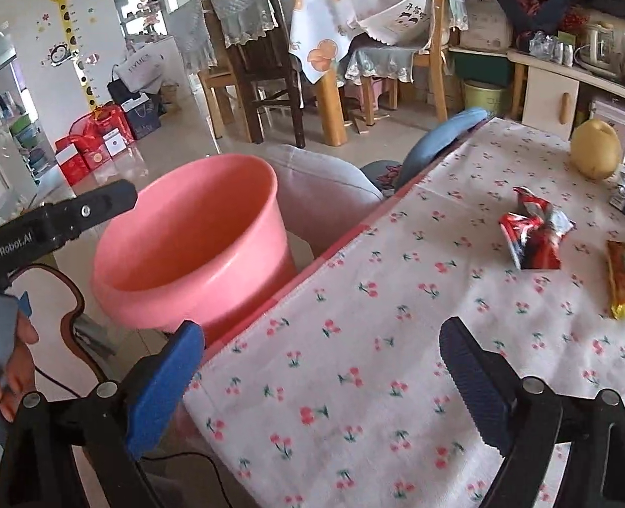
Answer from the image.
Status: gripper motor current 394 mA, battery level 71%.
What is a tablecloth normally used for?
It is used to cover and protect a table.
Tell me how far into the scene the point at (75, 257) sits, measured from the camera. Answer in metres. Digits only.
1.26
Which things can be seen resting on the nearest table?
A round yellow fruit and snack wrappers
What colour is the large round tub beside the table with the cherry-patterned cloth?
Pink
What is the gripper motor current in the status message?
394 mA
